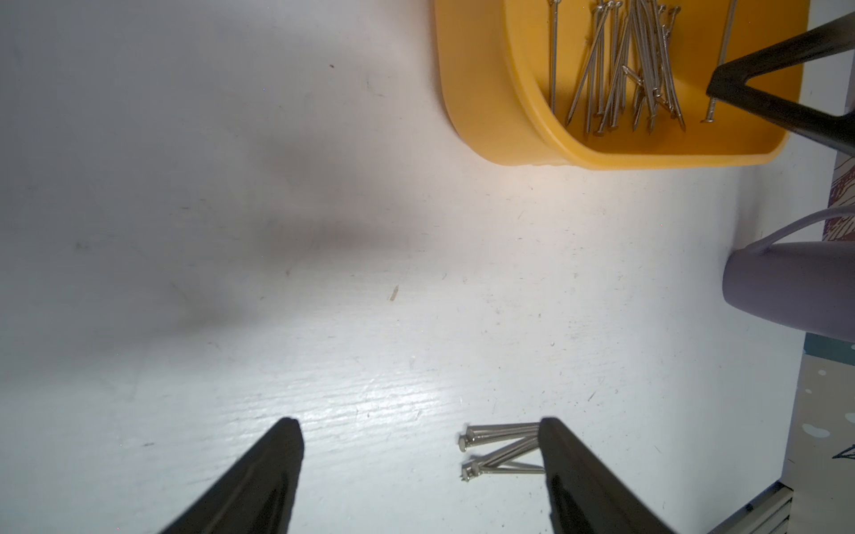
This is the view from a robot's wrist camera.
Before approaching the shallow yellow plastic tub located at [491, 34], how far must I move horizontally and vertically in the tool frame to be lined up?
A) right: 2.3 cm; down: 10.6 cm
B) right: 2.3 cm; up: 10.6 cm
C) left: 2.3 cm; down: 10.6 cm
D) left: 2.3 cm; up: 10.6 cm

B) right: 2.3 cm; up: 10.6 cm

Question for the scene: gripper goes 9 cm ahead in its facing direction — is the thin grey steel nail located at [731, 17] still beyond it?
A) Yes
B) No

A) Yes

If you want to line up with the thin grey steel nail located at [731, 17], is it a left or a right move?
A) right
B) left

A) right

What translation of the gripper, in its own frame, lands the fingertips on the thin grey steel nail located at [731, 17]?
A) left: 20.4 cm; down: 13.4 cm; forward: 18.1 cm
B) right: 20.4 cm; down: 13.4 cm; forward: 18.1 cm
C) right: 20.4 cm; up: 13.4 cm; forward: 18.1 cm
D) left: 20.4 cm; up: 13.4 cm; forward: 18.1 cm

C) right: 20.4 cm; up: 13.4 cm; forward: 18.1 cm

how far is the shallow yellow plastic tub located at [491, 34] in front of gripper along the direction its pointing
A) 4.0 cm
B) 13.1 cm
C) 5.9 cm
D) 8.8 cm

C) 5.9 cm

